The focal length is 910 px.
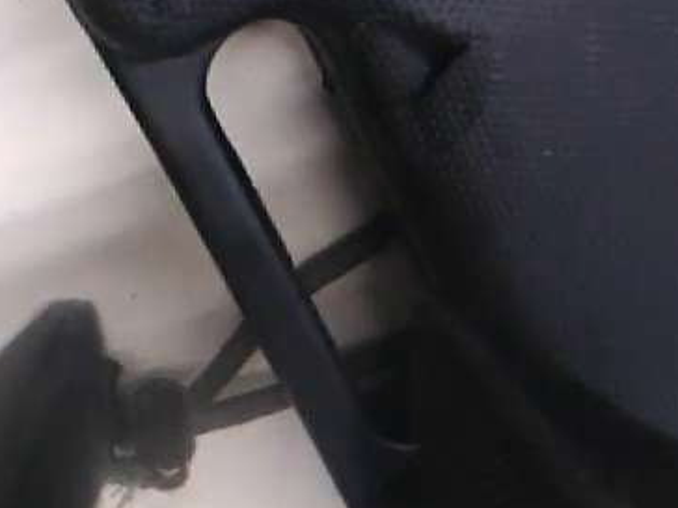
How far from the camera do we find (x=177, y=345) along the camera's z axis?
0.229 m

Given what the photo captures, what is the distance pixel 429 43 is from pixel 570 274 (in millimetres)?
54

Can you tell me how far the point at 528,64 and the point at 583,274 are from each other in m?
0.043

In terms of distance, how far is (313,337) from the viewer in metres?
0.194

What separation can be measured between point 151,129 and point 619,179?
90mm

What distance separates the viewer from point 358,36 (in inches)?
6.43

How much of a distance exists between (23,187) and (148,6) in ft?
0.251

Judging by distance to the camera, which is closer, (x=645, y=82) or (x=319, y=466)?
(x=645, y=82)

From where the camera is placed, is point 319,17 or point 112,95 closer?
point 319,17

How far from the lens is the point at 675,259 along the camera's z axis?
7.51 inches

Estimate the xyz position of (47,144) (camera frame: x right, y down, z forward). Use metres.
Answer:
(-0.068, -0.025, 0.207)

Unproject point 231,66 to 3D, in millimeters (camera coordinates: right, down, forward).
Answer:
(-25, -44, 209)

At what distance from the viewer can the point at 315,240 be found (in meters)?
0.226

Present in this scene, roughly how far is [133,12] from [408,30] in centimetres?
4.9

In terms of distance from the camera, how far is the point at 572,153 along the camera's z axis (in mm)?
177

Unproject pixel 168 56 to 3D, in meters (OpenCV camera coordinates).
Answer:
(-0.030, -0.035, 0.158)

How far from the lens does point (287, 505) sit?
24.6 centimetres

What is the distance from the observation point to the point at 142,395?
22.9cm

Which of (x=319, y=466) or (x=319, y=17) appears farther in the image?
(x=319, y=466)

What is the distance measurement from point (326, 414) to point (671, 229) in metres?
0.079

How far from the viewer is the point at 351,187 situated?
22.4cm
